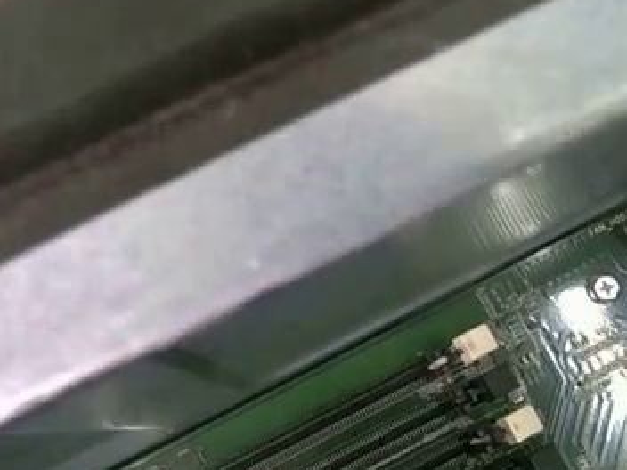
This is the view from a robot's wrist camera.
<question>quick q: the surface at (218, 374) under 2.7 inches from the cam?</question>
<answer>No</answer>
<question>Guess how far the surface at (576, 410) is from the lens. Use inches. Round it.</question>
<answer>About 7 inches</answer>
<question>The surface at (433, 422) closer than the surface at (301, 61)?</question>
<answer>No</answer>
<question>How far into the scene is the surface at (590, 437), counting from the camera? Use inches. Round it.</question>
<answer>About 7 inches</answer>
<question>Which is nearer in depth, the surface at (232, 332) or the surface at (485, 449)?</question>
<answer>The surface at (232, 332)</answer>
